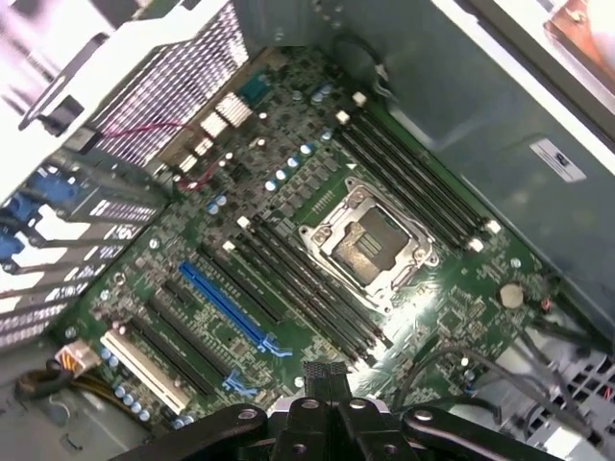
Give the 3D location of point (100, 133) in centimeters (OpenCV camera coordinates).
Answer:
(-10.2, -5.0, 18.6)

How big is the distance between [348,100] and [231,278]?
176 mm

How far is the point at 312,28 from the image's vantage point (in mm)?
252

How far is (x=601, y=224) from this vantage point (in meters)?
0.218

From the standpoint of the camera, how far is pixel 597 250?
0.795 feet

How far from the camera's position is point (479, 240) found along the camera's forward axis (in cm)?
29.9

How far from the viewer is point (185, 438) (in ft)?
0.287

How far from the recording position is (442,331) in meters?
0.314

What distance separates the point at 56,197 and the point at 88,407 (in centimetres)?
18.3

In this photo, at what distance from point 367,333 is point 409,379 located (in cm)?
5.0

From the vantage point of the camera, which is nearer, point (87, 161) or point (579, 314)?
point (87, 161)

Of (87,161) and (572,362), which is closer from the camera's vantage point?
(87,161)

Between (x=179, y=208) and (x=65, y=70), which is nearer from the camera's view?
(x=65, y=70)

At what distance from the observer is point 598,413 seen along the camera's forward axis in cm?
28.6

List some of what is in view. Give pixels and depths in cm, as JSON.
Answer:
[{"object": "socket", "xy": [365, 245], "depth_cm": 31.3}]

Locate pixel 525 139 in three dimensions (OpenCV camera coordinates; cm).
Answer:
(12.4, -5.4, 21.3)

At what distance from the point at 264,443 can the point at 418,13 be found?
0.204 m

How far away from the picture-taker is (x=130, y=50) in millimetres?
164
